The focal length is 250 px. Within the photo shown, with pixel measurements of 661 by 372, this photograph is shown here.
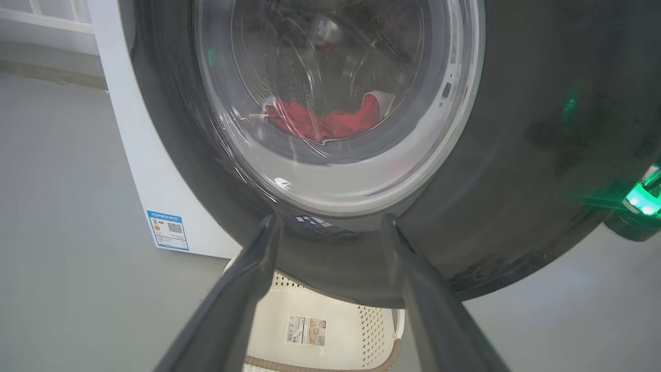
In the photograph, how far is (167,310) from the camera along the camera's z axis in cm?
47.2

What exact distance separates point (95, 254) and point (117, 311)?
5.74 inches

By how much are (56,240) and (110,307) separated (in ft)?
0.701

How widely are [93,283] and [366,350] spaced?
54.9 cm

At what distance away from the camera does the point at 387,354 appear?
16.25 inches

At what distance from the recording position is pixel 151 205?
465 millimetres

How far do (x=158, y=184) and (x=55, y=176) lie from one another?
0.437m

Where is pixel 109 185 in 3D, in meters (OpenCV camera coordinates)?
(-0.584, -0.035, 0.637)

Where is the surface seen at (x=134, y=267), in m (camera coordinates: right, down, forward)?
(-0.413, 0.145, 0.512)

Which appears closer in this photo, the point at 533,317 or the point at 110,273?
the point at 110,273

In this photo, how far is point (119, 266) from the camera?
504 mm

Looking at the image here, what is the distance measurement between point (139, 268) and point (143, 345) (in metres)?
0.162

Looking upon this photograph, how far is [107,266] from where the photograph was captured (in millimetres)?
497

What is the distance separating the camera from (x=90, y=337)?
1.327 ft

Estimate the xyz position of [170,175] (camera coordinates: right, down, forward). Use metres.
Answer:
(-0.277, -0.040, 0.425)

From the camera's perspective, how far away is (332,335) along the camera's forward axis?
52.3 cm

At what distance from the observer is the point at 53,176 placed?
1.977 ft

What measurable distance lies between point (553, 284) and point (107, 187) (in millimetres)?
1429

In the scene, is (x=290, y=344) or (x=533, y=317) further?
(x=533, y=317)

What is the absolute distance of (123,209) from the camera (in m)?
0.600
